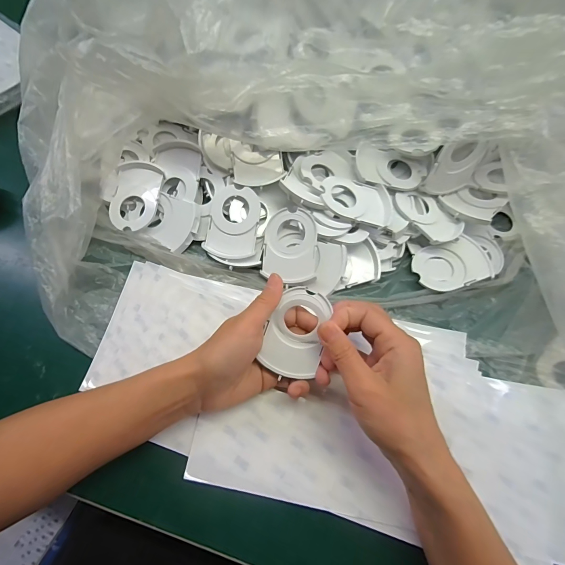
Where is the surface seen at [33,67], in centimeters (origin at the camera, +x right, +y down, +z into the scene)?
(-26.7, -22.9, 31.4)

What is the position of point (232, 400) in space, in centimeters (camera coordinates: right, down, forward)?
(-4.5, 10.1, 26.2)

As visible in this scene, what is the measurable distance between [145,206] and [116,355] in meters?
0.161

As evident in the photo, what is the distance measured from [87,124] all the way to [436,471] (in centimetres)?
44.1

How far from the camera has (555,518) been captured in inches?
11.04

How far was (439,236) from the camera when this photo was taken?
0.357 m

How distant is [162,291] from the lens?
31.4cm

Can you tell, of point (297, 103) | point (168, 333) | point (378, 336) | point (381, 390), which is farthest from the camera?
point (297, 103)

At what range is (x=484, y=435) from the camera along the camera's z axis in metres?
0.303

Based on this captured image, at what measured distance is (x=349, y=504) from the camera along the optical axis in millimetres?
264

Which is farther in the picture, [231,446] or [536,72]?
[536,72]

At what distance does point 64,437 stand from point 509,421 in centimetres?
37.6

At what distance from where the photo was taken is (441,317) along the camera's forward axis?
1.131ft

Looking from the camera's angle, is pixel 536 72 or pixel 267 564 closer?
pixel 267 564

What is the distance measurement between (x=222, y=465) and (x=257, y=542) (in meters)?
0.064

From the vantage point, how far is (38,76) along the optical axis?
1.029 feet

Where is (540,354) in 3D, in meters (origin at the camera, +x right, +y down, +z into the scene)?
(0.253, 0.073, 0.343)

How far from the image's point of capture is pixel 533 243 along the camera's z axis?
1.055ft

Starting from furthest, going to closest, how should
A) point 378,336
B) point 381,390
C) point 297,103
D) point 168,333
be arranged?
point 297,103, point 168,333, point 378,336, point 381,390

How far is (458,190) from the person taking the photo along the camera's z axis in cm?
39.6

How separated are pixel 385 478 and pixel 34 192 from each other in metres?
0.408

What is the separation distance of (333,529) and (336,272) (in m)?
0.229
